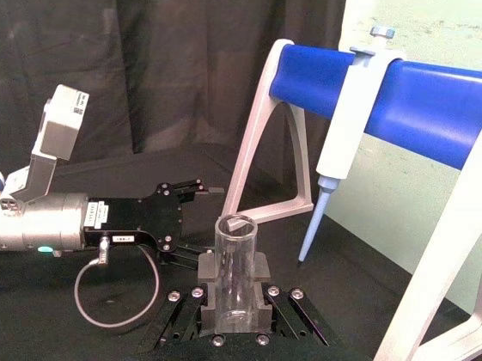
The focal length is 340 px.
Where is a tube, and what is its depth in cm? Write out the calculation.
Pixel: (234, 229)
Edge pixels: (216, 274), (253, 274)
Span in the image = 253 - 216 = 37 px
Actual span ≈ 1.5 cm
Distance from the camera = focal length · actual span / span in the image = 340 · 1.5 / 37 = 13.8 cm
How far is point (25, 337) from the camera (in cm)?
34.8
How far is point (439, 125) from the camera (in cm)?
25.7
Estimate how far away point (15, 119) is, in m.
0.662
